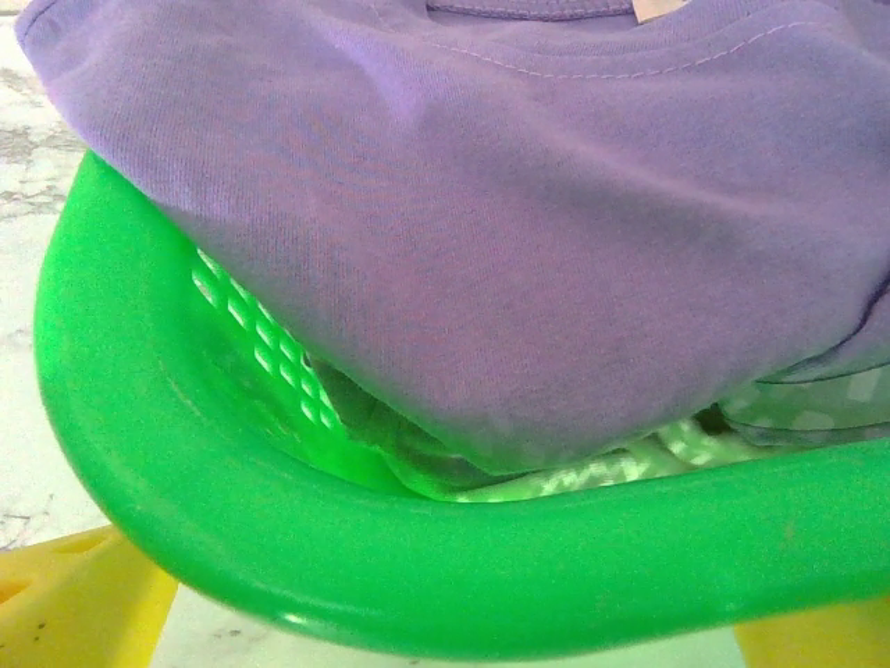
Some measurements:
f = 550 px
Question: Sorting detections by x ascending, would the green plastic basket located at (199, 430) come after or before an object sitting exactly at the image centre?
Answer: Before

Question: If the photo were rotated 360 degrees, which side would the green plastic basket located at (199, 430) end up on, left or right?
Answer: Left

